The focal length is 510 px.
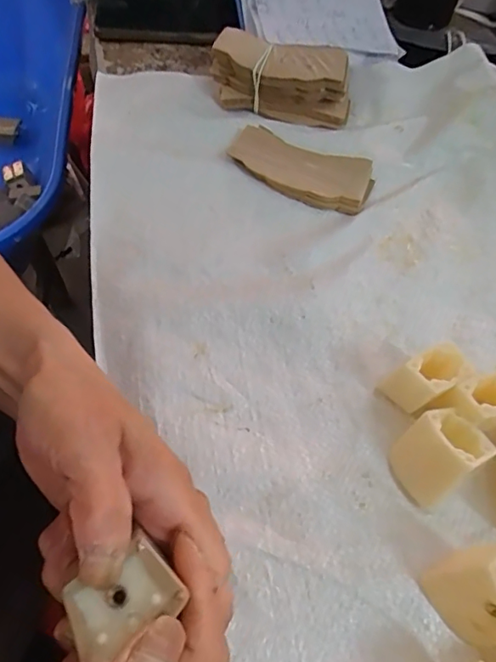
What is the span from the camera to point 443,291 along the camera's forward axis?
1.193ft

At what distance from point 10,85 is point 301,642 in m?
0.896

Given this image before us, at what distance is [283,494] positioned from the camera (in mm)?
274

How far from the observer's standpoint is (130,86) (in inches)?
17.95

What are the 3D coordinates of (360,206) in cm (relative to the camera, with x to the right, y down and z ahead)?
(8.6, -9.6, 39.9)

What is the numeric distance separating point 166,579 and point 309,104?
1.310 ft

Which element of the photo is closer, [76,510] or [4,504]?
[76,510]

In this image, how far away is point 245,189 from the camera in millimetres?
404

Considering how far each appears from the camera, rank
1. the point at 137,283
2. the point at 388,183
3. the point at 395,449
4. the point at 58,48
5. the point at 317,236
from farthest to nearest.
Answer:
the point at 58,48
the point at 388,183
the point at 317,236
the point at 137,283
the point at 395,449

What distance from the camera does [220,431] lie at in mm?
292

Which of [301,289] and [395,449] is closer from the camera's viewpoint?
[395,449]

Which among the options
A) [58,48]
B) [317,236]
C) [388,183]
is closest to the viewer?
[317,236]

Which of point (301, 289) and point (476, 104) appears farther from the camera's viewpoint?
point (476, 104)

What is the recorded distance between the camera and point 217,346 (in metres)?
0.321

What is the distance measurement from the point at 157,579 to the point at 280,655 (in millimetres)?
103

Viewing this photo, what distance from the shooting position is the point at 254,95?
1.451 feet

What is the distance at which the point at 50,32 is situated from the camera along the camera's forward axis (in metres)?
0.765

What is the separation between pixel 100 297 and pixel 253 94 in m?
0.232

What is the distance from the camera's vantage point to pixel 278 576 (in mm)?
253

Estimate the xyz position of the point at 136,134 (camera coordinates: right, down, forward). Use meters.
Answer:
(-0.093, -0.163, 0.422)

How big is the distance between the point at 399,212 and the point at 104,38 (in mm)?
339

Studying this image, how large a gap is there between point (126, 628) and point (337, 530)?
13.2cm

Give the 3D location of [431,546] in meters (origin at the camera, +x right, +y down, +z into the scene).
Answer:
(0.092, 0.109, 0.264)
